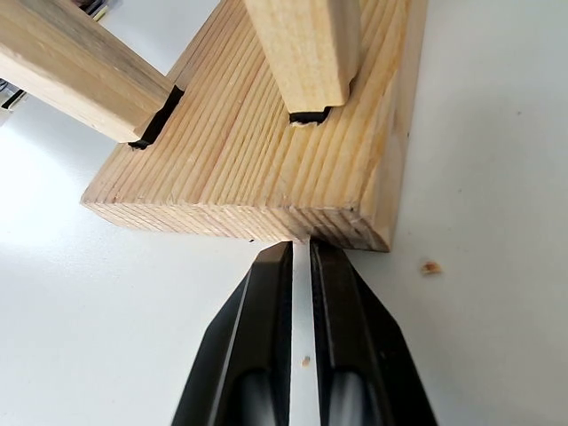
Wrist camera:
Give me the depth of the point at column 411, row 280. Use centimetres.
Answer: 8.4 centimetres
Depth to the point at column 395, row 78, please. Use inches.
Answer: 3.3 inches
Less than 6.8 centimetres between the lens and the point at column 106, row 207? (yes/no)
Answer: no
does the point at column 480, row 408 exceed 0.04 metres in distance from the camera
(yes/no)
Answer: yes
